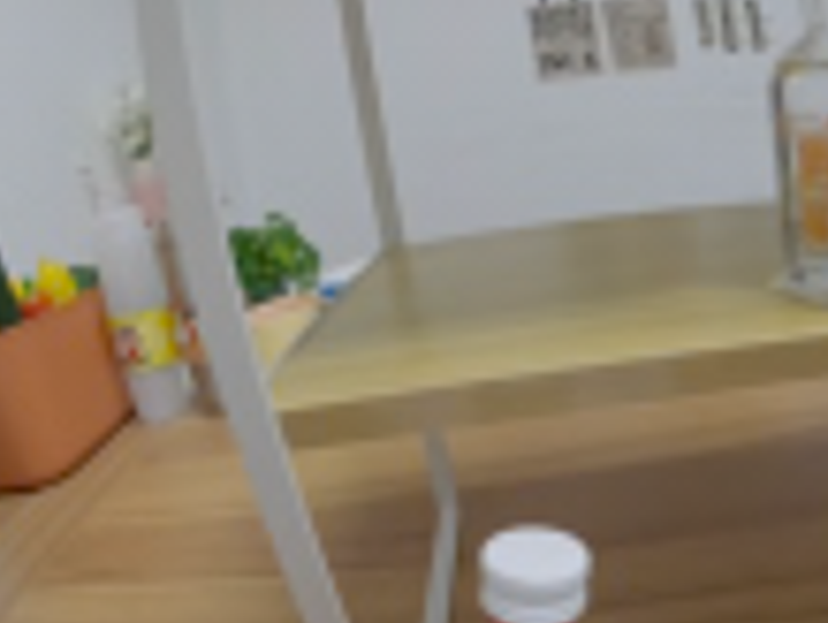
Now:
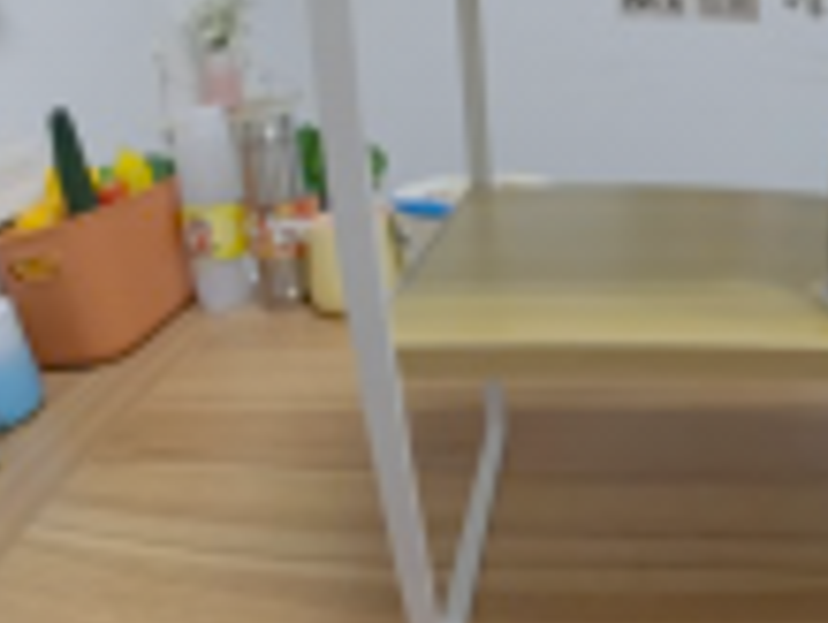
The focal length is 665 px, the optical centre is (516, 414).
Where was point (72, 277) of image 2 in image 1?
[3, 396]
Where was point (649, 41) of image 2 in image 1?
[569, 100]
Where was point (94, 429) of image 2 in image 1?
[38, 553]
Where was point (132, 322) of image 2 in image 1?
[70, 440]
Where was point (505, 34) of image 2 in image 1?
[427, 115]
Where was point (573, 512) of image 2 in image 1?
hidden
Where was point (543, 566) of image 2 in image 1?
out of view
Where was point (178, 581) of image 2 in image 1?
out of view
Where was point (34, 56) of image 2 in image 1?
out of view
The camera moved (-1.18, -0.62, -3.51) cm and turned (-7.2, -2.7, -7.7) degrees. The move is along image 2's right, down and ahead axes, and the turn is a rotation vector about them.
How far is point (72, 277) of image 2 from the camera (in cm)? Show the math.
In image 1: (3, 396)
Lens distortion: too large to triangulate
Estimated depth: about 49.9 cm
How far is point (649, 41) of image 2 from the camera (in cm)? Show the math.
In image 1: (569, 100)
Lens distortion: too large to triangulate
Estimated depth: about 164.1 cm
